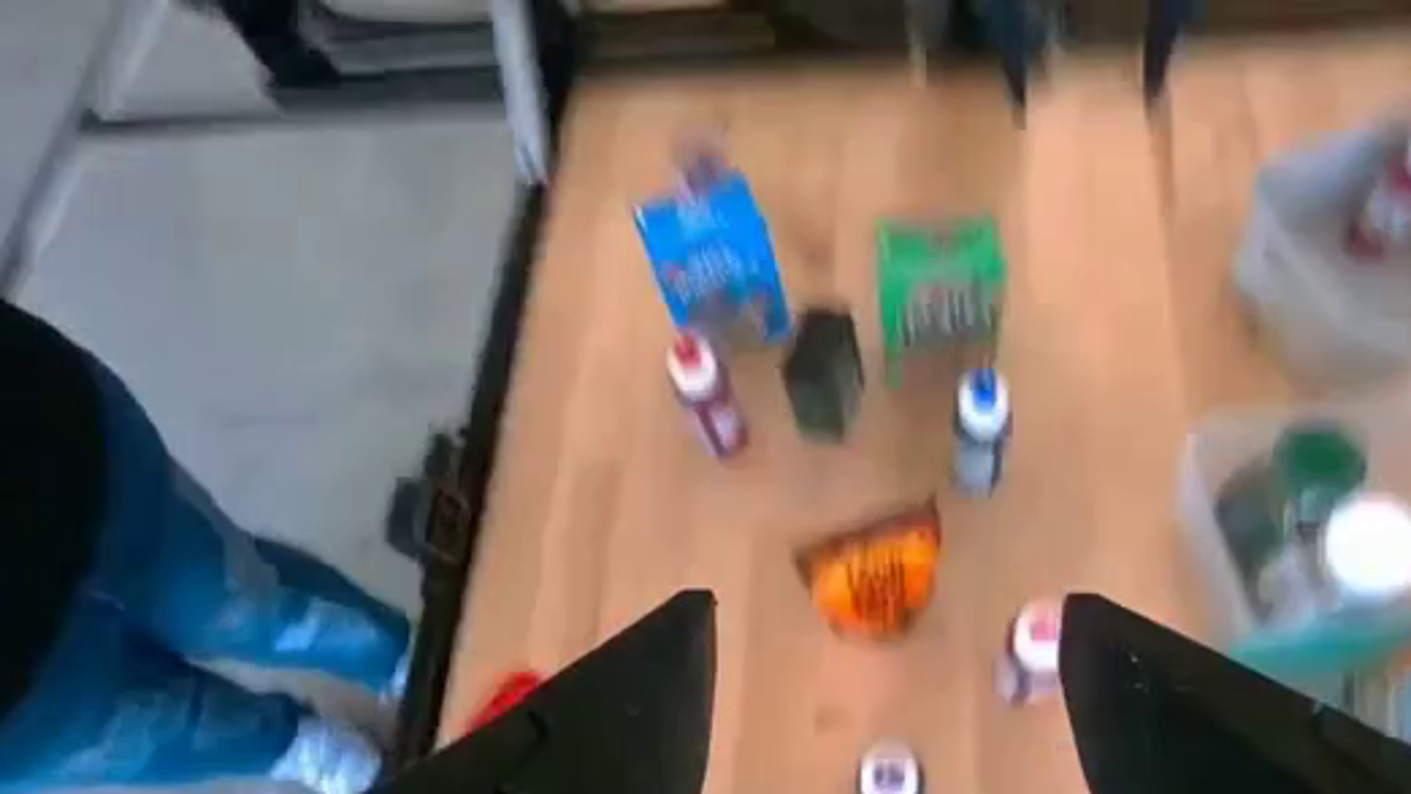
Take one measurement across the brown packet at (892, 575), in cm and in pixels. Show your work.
Actual size ≈ 7.3 cm
Edges: (813, 604), (938, 559)
Apparent size = √((938 − 813)² + (604 − 559)²) = 133 px
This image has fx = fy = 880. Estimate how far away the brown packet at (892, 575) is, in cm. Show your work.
Depth = focal length × actual size ÷ apparent size = 880 × 7.3 ÷ 133 = 48.3 cm
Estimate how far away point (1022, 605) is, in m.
0.534
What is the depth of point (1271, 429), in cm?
55.1
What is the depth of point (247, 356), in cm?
176.2
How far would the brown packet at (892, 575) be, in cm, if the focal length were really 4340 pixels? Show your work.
Depth = focal length × actual size ÷ apparent size = 4340 × 7.3 ÷ 133 = 238.2 cm
